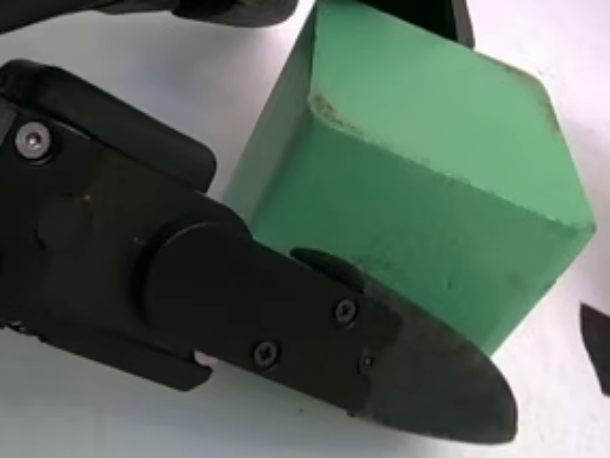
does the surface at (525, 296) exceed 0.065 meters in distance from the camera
Yes.

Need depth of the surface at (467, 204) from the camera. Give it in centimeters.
11.6

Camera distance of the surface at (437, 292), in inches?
4.8

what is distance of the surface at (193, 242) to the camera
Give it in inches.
3.5

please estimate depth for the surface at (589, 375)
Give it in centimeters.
19.0

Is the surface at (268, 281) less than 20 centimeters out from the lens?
Yes.

